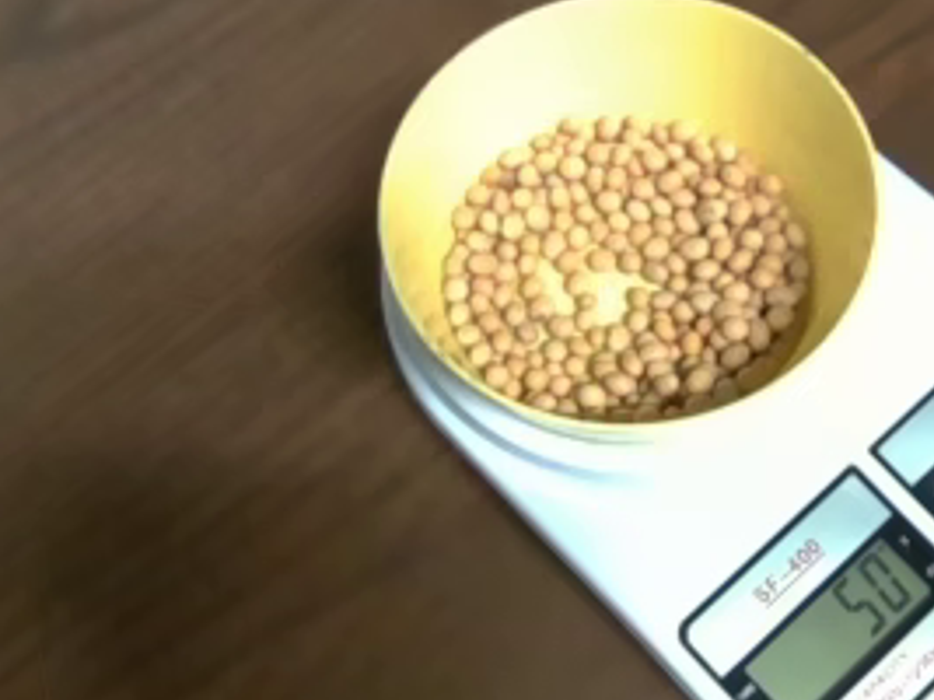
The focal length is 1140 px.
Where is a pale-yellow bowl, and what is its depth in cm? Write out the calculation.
Location: (662, 54)
Endpoints: (379, 217), (876, 217)
Apparent size = 876 - 379 = 497 px
Real size ≈ 12.4 cm
Depth = focal length × real size / apparent size = 1140 × 12.4 / 497 = 28.4 cm
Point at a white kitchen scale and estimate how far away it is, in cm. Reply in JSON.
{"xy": [830, 558], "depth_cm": 30.1}
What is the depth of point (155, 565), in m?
0.337
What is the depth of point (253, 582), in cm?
33.2
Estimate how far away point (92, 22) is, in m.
0.413
